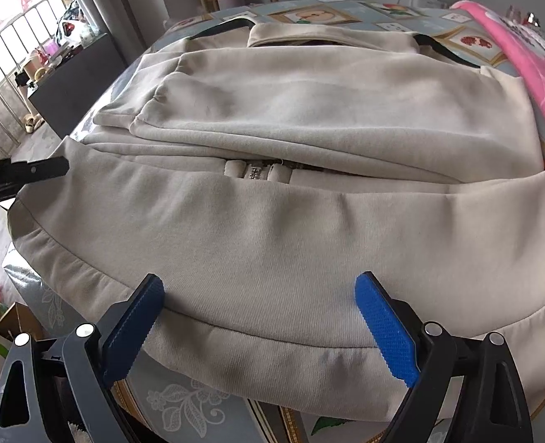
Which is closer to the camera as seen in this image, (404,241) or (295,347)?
(295,347)

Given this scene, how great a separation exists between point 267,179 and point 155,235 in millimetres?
78

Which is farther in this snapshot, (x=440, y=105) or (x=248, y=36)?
(x=248, y=36)

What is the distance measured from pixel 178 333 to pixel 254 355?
0.037 metres

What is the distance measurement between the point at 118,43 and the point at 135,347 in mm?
1633

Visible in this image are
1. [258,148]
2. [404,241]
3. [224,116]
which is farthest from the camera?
[224,116]

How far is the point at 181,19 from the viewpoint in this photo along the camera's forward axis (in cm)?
118.1

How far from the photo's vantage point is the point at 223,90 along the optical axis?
8.27 inches

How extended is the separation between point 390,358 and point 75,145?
0.297 metres

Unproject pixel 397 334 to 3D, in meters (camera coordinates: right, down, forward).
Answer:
(0.043, 0.039, 0.073)

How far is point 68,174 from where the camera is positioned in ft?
0.583

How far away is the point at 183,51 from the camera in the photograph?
0.273 metres

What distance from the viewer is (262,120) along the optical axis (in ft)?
0.588

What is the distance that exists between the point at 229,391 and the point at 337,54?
271mm

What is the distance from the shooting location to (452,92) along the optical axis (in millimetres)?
166

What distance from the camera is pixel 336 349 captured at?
4.04 inches

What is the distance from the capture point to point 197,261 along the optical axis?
0.132 metres

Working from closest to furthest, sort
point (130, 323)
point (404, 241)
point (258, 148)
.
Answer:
1. point (130, 323)
2. point (404, 241)
3. point (258, 148)

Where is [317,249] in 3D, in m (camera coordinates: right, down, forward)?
(0.023, 0.014, 0.129)

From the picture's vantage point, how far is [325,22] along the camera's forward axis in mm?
311

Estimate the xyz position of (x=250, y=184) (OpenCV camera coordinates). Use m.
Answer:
(-0.013, -0.022, 0.149)

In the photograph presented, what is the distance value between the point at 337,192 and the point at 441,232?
6.8 centimetres

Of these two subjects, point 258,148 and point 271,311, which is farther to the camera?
point 258,148
